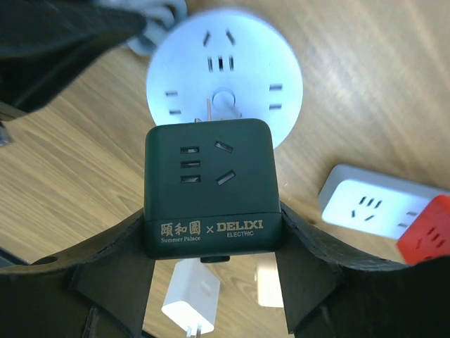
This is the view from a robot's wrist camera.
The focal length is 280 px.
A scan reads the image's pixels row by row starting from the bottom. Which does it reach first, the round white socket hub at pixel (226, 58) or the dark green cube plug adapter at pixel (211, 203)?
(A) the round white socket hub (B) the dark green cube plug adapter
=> B
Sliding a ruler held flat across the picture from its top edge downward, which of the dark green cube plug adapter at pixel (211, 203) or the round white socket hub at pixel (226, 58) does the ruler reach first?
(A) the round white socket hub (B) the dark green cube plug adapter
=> A
